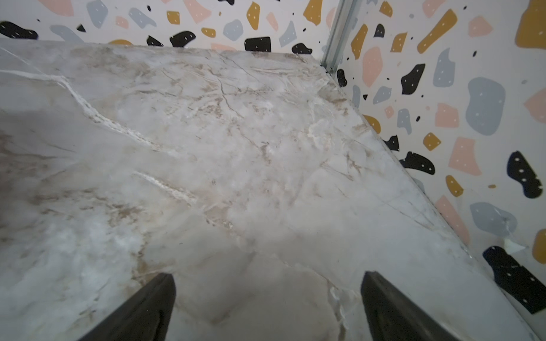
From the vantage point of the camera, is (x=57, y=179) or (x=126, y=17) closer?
(x=57, y=179)

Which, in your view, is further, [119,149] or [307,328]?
[119,149]

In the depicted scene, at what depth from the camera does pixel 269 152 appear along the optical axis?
23.3 centimetres

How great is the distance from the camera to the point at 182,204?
0.17 meters

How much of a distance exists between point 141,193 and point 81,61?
10.25 inches

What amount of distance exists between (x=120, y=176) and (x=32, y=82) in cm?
20.1

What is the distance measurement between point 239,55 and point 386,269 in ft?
1.28

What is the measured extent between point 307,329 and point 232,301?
0.175 ft

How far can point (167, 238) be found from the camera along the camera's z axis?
0.16 metres

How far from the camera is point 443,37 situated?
26.3cm

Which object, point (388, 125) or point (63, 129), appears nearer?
point (63, 129)

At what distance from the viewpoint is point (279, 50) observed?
433mm

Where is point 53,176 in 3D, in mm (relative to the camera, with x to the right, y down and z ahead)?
(-194, 5, 172)

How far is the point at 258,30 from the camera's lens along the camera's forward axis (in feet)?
1.30

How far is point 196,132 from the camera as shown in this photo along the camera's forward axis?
23.4 centimetres

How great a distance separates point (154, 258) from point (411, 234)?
0.743 feet

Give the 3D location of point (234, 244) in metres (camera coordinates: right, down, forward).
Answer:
(-0.032, 0.056, 0.162)

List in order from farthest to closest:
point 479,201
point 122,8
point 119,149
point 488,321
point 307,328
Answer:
point 122,8 > point 479,201 > point 119,149 > point 488,321 > point 307,328

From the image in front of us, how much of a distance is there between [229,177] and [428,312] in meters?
0.19

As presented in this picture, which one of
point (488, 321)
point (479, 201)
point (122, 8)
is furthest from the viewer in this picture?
point (122, 8)

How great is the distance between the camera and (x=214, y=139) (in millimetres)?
232

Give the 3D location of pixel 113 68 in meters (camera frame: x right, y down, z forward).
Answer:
(-0.236, -0.140, 0.288)

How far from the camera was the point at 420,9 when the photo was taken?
0.29 meters
